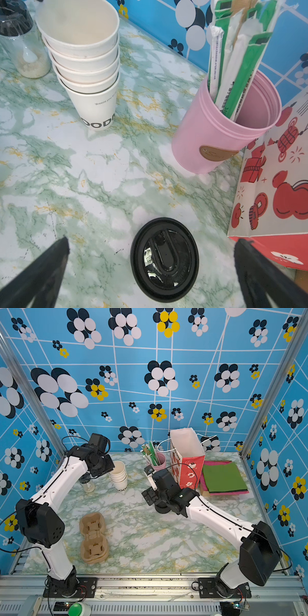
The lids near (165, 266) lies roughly 0.147 metres from the fingertips.
